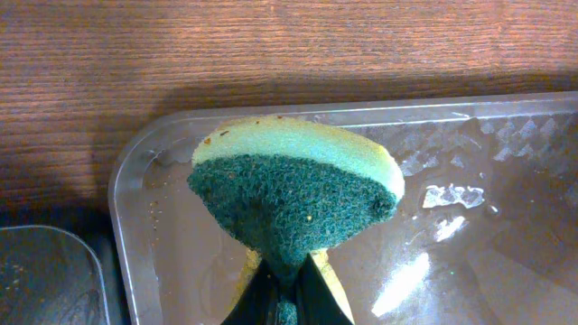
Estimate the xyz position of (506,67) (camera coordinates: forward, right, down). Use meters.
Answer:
(0.198, 0.148, -0.066)

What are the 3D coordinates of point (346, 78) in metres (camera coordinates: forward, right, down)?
(0.180, 0.035, -0.052)

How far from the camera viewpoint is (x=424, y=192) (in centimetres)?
20.5

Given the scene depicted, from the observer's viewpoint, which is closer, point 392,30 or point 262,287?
point 262,287

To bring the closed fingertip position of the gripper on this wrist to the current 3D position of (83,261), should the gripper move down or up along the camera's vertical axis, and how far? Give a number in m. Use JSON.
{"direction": "down", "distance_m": 0.024}

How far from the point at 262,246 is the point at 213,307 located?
138 mm

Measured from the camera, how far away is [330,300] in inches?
2.49

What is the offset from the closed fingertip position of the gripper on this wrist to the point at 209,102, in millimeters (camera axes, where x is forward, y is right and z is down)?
(73, -45, -68)

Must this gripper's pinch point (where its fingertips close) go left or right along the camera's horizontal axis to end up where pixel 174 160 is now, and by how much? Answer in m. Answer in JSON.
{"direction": "left", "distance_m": 0.066}

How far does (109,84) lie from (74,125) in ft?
0.096

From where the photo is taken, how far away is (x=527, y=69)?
0.202 metres

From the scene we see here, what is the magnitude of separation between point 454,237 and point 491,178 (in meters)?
0.051

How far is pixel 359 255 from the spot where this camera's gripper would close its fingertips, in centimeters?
12.5

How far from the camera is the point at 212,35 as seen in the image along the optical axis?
0.161 meters

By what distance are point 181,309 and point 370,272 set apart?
13.1cm

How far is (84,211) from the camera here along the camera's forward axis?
16.3cm

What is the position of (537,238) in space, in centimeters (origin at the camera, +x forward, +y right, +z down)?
(23.3, 20.0, 6.1)

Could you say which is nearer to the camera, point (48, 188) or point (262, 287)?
point (262, 287)

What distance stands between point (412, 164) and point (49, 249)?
0.227 meters

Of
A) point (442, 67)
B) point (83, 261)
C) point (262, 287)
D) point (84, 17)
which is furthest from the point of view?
point (442, 67)

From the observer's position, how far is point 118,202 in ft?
0.529

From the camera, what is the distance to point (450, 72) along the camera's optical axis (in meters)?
0.191

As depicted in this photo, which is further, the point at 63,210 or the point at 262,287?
the point at 63,210

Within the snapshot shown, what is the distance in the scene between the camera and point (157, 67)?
0.523ft

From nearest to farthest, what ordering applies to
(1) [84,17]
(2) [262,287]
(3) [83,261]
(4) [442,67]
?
(2) [262,287] < (1) [84,17] < (3) [83,261] < (4) [442,67]

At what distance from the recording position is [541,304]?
0.817 ft

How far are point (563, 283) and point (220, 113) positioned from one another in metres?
0.314
